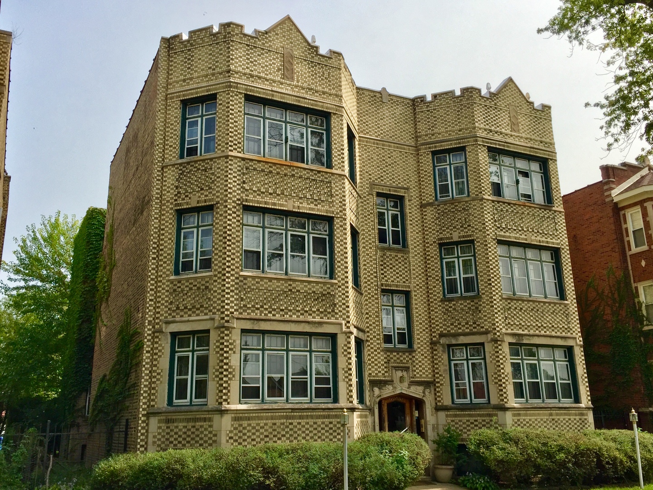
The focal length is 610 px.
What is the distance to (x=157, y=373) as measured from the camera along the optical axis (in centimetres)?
1520

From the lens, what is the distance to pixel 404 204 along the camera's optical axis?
2025 centimetres

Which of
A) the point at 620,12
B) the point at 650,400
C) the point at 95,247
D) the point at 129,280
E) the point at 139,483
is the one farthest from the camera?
the point at 95,247

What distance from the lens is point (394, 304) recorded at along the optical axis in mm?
19219

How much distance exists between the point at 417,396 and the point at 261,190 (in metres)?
7.68

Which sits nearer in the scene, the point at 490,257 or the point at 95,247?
the point at 490,257

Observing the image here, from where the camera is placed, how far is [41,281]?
1441 inches

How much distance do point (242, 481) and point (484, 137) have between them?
532 inches

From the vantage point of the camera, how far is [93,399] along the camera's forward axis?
758 inches

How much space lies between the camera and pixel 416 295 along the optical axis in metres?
19.4

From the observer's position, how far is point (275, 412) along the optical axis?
14.9 meters

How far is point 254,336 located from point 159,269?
310cm

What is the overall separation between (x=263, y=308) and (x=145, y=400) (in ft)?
11.9

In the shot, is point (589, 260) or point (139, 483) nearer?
point (139, 483)

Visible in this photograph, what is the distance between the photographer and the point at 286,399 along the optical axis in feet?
50.1

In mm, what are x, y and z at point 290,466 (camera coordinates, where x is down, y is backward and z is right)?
(4692, -12945, -764)

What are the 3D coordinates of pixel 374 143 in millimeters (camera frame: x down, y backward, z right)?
(-3376, -20359, 1609)

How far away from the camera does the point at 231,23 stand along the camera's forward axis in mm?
17641

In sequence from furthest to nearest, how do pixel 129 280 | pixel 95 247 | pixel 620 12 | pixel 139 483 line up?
pixel 95 247 → pixel 129 280 → pixel 620 12 → pixel 139 483

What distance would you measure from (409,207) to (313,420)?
26.7 feet

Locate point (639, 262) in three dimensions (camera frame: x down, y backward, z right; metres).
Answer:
(0.65, -23.33, 11.93)

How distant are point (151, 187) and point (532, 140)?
42.8 ft

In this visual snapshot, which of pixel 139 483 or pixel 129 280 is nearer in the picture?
pixel 139 483
